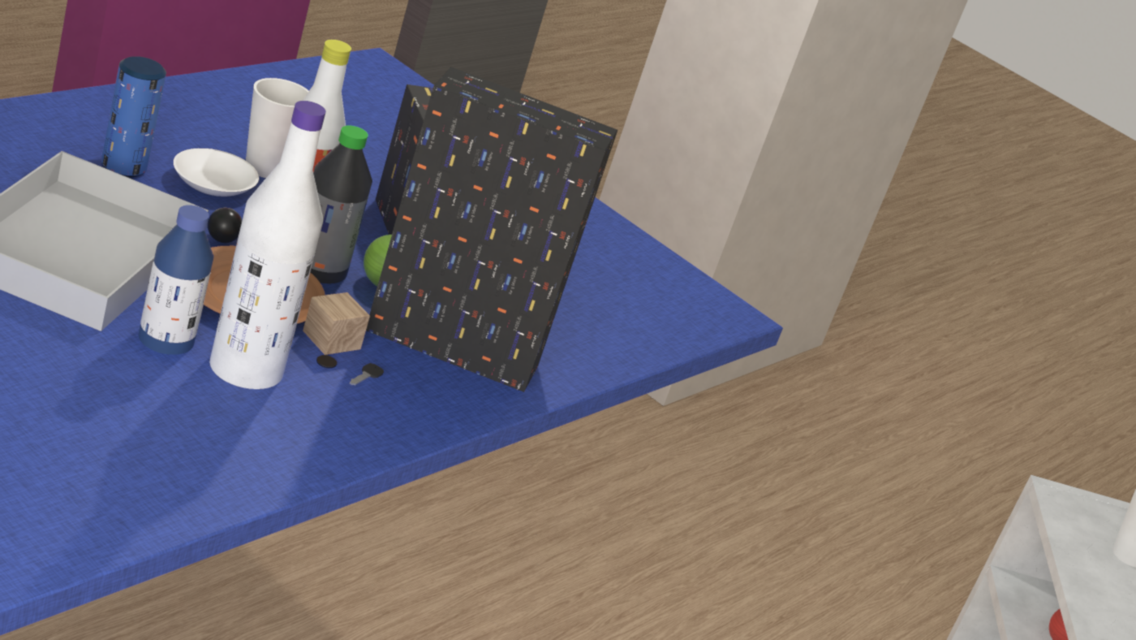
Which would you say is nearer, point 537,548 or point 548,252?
point 548,252

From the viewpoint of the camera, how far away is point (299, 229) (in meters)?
1.812

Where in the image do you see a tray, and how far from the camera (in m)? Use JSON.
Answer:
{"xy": [81, 238], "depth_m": 2.040}

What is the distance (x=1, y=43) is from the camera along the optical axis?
173.58 inches

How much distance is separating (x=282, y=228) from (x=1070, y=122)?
476.9 centimetres

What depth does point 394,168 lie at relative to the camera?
2253mm

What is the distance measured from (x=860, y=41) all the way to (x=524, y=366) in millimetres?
1828

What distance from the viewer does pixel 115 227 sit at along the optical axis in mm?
2079

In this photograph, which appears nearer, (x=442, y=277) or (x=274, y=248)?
(x=274, y=248)

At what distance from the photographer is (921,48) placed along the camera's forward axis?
3.857 metres

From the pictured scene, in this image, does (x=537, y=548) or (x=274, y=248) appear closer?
(x=274, y=248)

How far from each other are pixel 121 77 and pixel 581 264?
59.7cm

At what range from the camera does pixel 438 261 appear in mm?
1996

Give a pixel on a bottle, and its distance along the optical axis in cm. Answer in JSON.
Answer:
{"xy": [341, 204], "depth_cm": 206.2}

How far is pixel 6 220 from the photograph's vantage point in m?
2.027

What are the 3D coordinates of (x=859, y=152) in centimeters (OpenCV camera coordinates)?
(60.7, -34.8, 391.0)

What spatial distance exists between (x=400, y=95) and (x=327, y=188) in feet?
1.862

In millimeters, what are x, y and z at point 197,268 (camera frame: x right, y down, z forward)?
(-367, -51, 1862)

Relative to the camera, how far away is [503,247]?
6.464 ft
